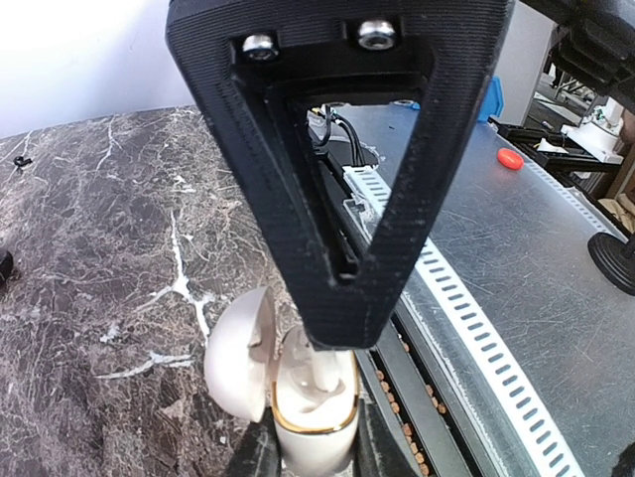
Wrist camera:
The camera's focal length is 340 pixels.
Query: What depth would a depth sensor at the camera report for the point at 336,145?
A) 46cm B) 99cm
Result: A
Query: Tell me which of the point at 196,302 and the point at 317,325 is more distant from the lens.
A) the point at 196,302 B) the point at 317,325
Result: A
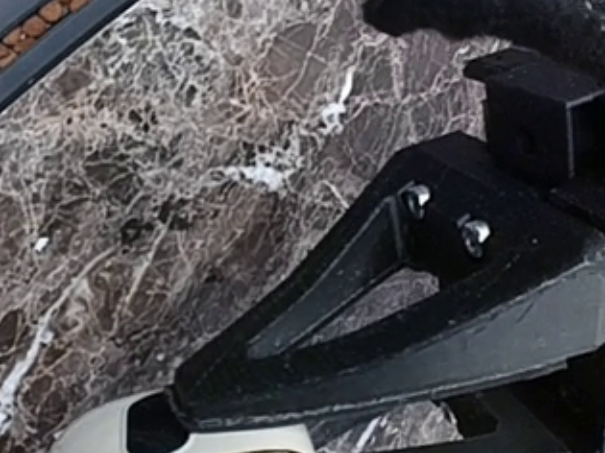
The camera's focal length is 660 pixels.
Query: What depth would a depth sensor at the camera report for the point at 54,409?
A) 22cm B) 39cm
Result: A
Query: Tell me which of the point at 360,446 and the point at 58,66 is more distant from the lens.
A) the point at 360,446 B) the point at 58,66
Result: A
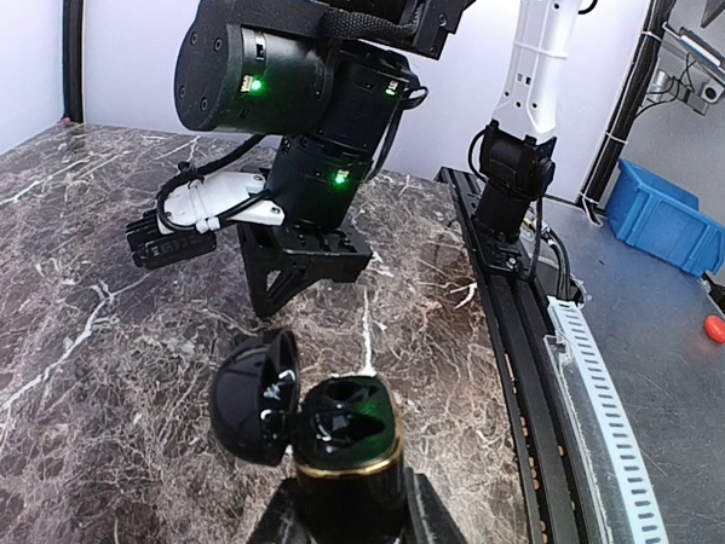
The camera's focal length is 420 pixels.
Query: What depth would a depth sensor at the camera report for the point at 655,325?
A) 24cm B) 7cm C) 13cm D) 44cm
Result: D
Query: Tell me which of the point at 80,449 and the point at 264,36 is more distant from the lens.
A) the point at 264,36 B) the point at 80,449
Result: B
